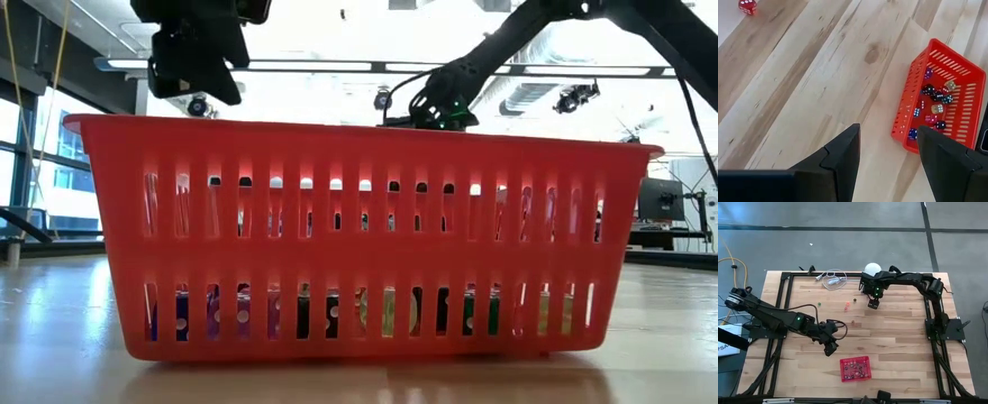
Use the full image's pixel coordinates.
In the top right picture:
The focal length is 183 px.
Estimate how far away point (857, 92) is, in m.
0.254
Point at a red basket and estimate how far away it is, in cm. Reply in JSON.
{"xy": [907, 106], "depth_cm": 23.9}
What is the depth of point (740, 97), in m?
0.199
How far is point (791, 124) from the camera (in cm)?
21.7
